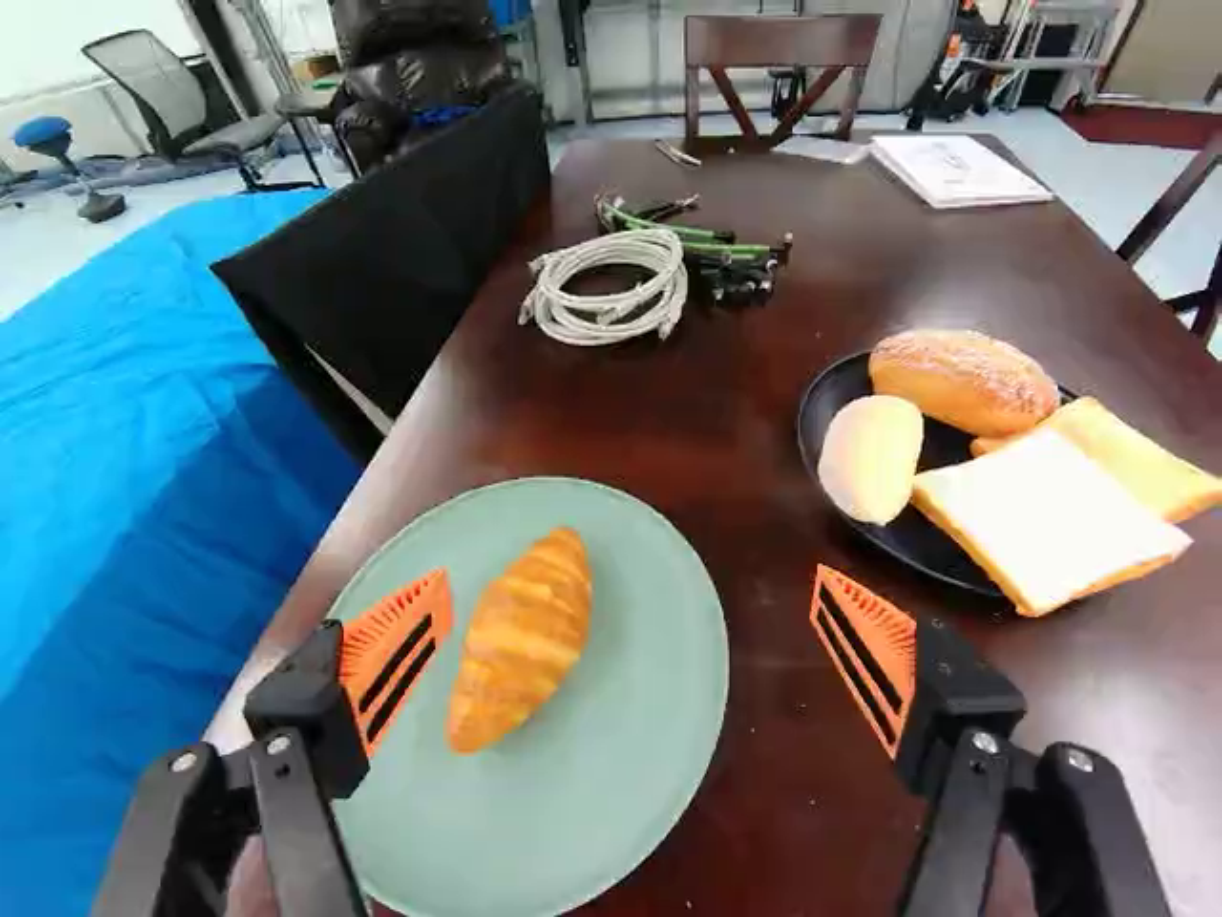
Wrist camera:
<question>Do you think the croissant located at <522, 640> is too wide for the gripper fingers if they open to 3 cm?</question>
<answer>yes</answer>
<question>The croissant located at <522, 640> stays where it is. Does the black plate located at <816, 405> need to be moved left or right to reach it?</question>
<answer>left</answer>
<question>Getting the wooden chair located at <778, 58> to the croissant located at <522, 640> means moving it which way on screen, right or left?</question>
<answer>left</answer>
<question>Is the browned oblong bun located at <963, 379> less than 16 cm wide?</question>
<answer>yes</answer>
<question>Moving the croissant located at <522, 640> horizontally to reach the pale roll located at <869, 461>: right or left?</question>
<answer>right</answer>
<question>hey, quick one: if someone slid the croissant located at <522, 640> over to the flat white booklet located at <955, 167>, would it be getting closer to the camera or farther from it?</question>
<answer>farther</answer>
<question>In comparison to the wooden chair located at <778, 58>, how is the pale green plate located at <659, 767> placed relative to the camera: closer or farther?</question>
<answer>closer</answer>
